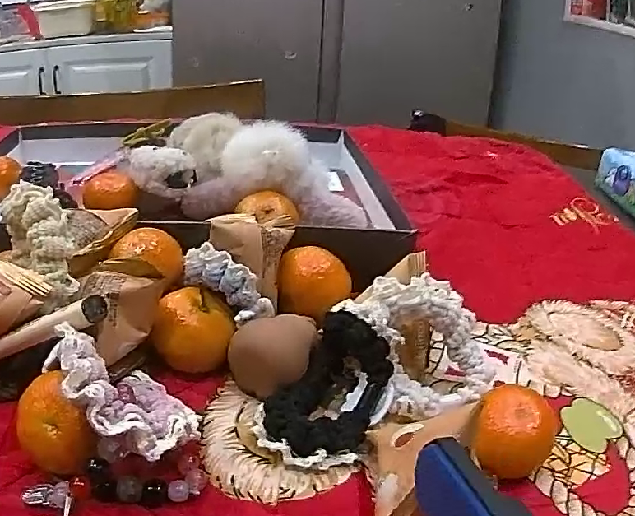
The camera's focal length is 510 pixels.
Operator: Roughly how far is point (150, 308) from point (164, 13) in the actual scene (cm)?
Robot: 174.8 cm
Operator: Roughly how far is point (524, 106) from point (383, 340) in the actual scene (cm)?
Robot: 130.1 cm
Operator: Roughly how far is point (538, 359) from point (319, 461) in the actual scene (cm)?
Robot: 14.7 cm
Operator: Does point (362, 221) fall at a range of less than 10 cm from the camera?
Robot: nope
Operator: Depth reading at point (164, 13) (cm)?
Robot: 162.3 cm
